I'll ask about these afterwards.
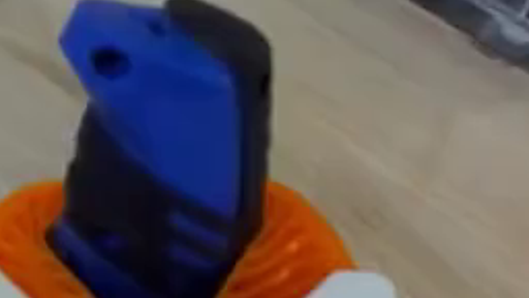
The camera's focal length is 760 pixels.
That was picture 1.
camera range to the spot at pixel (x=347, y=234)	0.359 m
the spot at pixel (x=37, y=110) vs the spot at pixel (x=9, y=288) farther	the spot at pixel (x=37, y=110)
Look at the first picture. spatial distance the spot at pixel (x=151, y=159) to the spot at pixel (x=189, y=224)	0.015 m
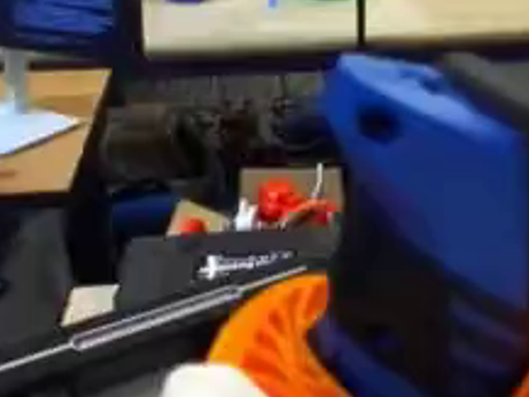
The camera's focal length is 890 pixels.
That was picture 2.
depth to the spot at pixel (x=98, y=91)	1.871 m
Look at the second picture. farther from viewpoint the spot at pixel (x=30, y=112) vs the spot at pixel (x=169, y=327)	the spot at pixel (x=30, y=112)
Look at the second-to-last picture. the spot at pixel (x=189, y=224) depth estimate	0.150 m
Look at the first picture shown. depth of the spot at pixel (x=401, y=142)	0.376 m
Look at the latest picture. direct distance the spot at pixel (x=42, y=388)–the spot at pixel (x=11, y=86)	1.524 m
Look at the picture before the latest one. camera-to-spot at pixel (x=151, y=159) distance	0.148 m
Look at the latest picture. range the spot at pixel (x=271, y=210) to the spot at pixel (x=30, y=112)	0.706 m
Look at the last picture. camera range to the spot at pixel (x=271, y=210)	1.219 m
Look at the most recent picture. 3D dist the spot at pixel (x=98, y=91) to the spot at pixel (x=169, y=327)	1.624 m
